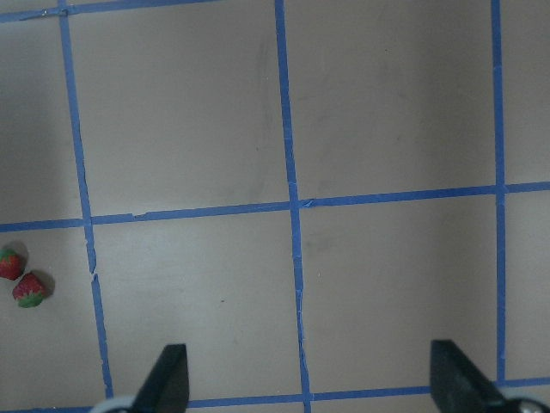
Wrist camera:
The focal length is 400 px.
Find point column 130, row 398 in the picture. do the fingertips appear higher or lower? Higher
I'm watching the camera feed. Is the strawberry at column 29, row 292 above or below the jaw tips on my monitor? Above
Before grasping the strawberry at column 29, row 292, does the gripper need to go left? Yes
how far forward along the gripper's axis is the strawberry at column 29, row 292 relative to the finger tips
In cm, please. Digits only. 28.4
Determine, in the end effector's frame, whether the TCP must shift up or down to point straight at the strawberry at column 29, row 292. down
